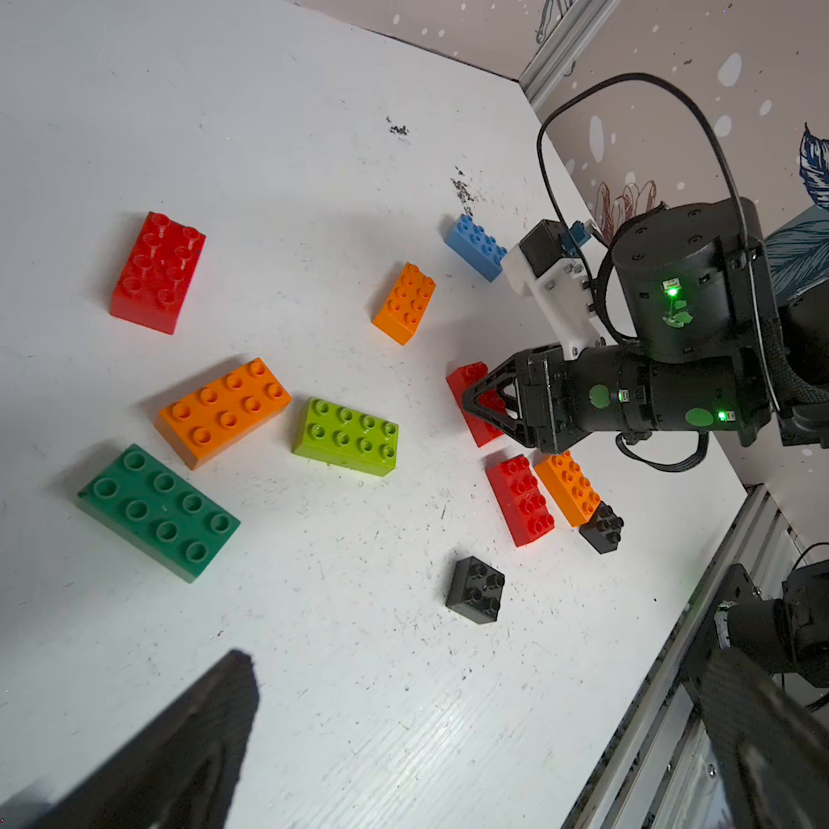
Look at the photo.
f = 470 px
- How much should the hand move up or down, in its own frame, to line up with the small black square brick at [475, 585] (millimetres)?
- Down by 159 mm.
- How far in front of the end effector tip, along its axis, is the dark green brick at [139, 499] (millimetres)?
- 115 mm.
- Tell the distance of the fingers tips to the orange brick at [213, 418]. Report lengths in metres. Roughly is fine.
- 0.22 m.
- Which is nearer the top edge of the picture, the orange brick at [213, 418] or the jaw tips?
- The orange brick at [213, 418].
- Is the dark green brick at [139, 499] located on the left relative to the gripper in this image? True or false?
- True.
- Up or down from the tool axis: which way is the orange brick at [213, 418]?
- Down.
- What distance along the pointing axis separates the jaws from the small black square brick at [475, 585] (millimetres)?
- 170 mm.
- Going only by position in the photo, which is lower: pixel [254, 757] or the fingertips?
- Pixel [254, 757].
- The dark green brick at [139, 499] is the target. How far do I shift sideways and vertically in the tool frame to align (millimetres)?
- Left by 161 mm / down by 49 mm.
